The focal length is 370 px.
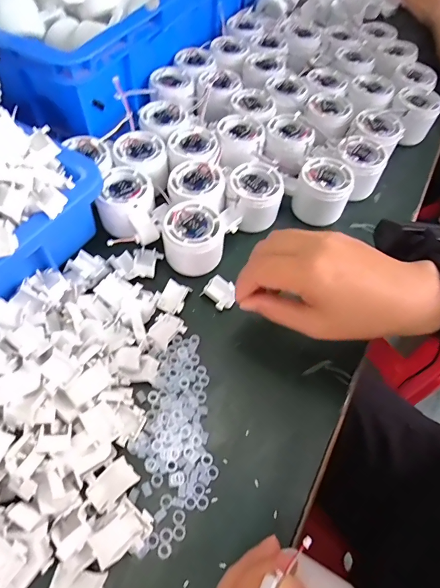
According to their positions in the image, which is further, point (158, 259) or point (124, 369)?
point (158, 259)

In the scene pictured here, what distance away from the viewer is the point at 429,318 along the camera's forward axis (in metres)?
0.255

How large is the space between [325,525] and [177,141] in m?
0.433

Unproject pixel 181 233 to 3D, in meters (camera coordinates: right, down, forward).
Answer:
(-0.035, -0.056, 0.345)

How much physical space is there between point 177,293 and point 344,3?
0.576 m

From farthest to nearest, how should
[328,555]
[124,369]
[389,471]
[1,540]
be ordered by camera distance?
[389,471], [328,555], [124,369], [1,540]

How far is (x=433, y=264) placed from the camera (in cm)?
27.5

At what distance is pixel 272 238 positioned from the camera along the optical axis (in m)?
0.286

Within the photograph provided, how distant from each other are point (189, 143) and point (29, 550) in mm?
386

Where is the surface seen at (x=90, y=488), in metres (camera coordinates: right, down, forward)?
(-0.093, 0.139, 0.267)

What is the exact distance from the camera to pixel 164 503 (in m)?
0.268

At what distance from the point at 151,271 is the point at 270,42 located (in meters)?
0.417

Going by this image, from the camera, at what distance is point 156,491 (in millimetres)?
274

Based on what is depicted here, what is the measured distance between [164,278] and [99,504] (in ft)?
0.666

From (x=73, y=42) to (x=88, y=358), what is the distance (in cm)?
35.9

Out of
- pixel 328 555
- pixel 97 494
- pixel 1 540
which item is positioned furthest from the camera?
pixel 328 555

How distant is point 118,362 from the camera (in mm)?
312

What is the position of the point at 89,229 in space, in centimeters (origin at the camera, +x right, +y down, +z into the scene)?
(-13.4, -6.7, 38.2)

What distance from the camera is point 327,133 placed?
457 mm

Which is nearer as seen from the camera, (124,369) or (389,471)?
(124,369)

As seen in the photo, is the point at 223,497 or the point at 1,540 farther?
the point at 223,497

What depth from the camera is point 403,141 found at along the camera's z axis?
19.82 inches

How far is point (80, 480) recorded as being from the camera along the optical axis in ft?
0.849
